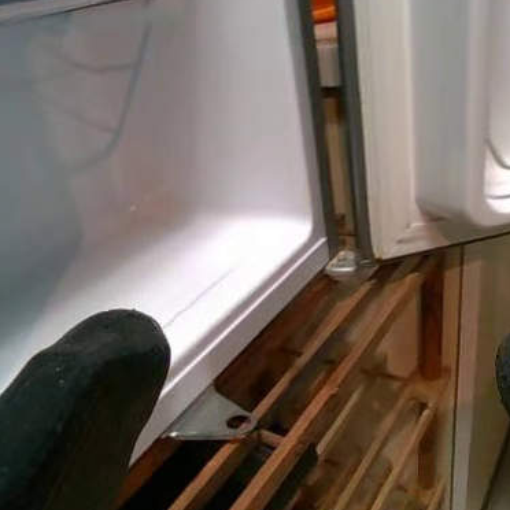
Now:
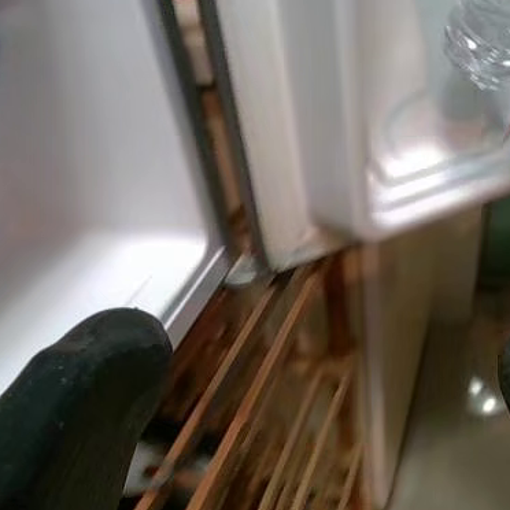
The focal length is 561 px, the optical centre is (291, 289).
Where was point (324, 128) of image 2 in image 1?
[445, 108]
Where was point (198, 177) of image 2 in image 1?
[312, 159]
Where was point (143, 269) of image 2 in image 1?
[248, 244]
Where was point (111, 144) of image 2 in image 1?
[235, 124]
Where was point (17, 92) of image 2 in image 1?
[157, 73]
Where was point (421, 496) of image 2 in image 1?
out of view
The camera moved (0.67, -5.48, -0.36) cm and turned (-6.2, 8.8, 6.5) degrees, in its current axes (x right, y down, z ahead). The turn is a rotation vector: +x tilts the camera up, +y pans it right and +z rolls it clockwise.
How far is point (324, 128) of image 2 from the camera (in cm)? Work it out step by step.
Match in image 1: (445, 108)
Lens distortion: small
Without the rotation = (445, 108) rotated by (6.2, -8.8, -6.5) degrees = (335, 32)
Parallax in y = 32 - 128 = -96 px
Pixels from centre = 32 - 289 = -257 px
Depth = (focal length * move down - pixels from centre * move ahead) / parallax = (561 * (-5.48) - (-257) * (-0.36)) / (-96) = (-3074.28 - 92.52) / (-96) = -3166.8 / (-96) = 33.0 cm
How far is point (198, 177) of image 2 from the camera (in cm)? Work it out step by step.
Match in image 1: (312, 159)
Lens distortion: small
Without the rotation = (312, 159) rotated by (6.2, -8.8, -6.5) degrees = (206, 95)
Parallax in y = 95 - 177 = -82 px
Pixels from centre = 95 - 289 = -194 px
Depth = (focal length * move down - pixels from centre * move ahead) / parallax = (561 * (-5.48) - (-194) * (-0.36)) / (-82) = (-3074.28 - 69.84) / (-82) = -3144.12 / (-82) = 38.3 cm
